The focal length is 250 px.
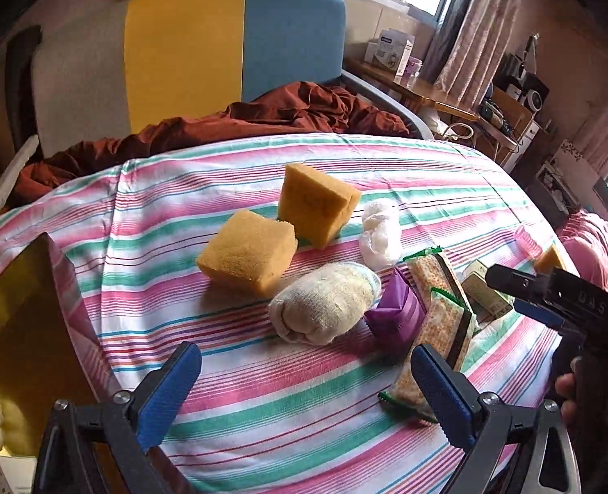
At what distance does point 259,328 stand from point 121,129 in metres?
0.837

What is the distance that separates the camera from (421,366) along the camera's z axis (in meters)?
0.099

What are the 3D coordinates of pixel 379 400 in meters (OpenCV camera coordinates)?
(0.059, 0.117, 0.162)

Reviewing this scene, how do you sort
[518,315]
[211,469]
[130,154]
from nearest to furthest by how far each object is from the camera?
[211,469] < [518,315] < [130,154]

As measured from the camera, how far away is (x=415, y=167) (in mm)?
394

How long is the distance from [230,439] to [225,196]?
23.4 cm

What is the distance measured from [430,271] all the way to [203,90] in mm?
815

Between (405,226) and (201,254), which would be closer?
(201,254)

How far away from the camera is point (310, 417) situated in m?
0.148

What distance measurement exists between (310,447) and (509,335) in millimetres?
264

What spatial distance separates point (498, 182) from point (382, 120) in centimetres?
34.1

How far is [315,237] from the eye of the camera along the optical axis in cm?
23.9

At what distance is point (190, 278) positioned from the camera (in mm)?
199

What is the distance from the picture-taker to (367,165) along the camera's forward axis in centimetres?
36.3

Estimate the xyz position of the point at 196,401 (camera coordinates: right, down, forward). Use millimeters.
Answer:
(-75, 106, 139)

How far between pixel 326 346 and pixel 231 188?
199 millimetres

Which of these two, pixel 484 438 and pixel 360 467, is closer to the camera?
pixel 484 438

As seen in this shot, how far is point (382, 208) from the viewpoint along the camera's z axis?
246 millimetres

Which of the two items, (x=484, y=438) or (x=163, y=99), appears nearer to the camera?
(x=484, y=438)

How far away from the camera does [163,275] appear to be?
197mm

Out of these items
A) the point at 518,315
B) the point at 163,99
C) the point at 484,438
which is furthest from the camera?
the point at 163,99

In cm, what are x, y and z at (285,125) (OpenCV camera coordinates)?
(-3.3, -22.7, 42.9)

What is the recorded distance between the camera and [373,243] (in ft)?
0.754
